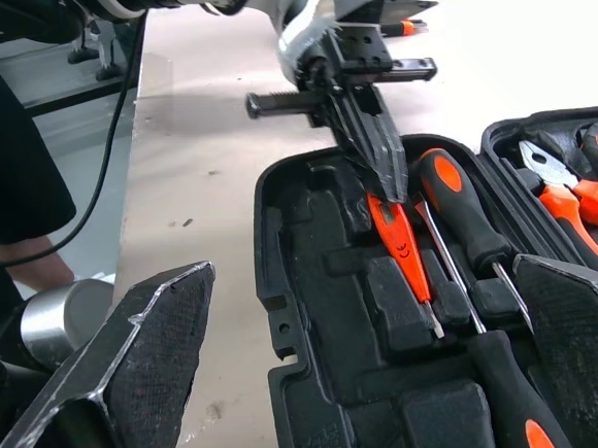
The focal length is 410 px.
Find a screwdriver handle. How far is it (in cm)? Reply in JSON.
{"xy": [537, 447], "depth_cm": 14.9}
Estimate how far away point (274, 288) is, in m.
0.192
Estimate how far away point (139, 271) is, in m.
0.240
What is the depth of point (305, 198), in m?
0.254
